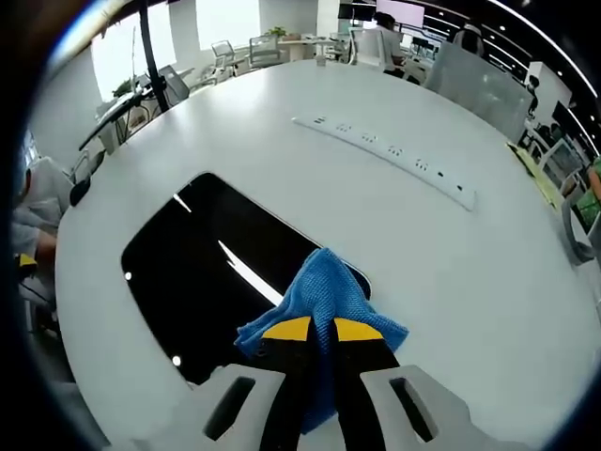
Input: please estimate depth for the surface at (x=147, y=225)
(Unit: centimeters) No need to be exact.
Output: ~17 cm.
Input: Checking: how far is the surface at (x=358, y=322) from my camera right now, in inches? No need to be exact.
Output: ~4 in.
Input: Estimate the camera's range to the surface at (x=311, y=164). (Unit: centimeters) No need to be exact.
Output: ~22 cm.
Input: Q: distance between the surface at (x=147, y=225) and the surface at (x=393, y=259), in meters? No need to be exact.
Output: ~0.26 m.
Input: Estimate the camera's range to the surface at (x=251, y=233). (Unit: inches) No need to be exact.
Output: ~7 in.
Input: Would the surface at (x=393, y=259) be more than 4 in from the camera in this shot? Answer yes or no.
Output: Yes.
